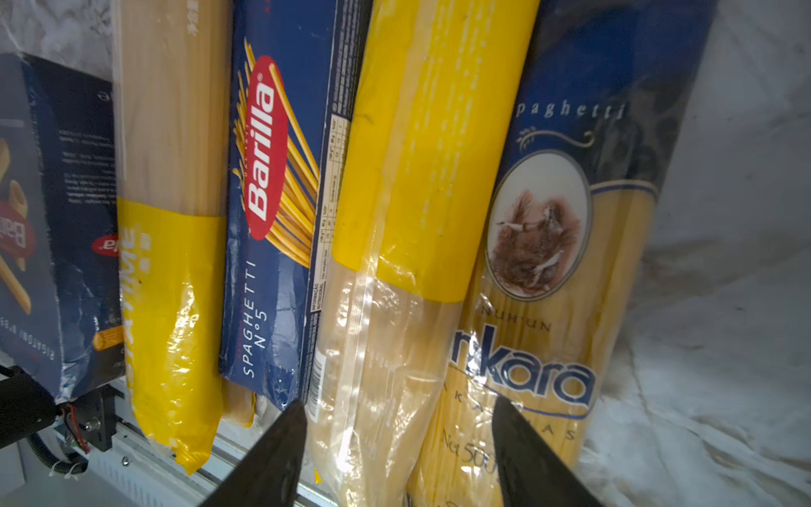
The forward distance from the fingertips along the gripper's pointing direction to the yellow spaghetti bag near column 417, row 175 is 5.2 centimeters.
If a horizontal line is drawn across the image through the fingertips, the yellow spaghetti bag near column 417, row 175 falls above it.
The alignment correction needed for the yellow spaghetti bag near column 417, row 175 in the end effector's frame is 0.6 centimeters right and 6.2 centimeters up.
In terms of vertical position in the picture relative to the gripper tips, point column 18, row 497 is further down.
